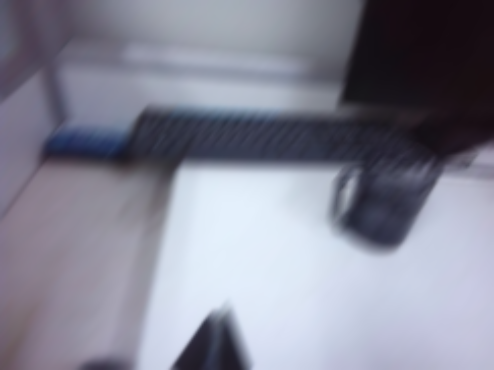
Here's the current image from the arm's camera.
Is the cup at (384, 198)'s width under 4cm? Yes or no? no
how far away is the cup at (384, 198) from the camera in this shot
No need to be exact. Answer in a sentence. Its depth is about 38cm.
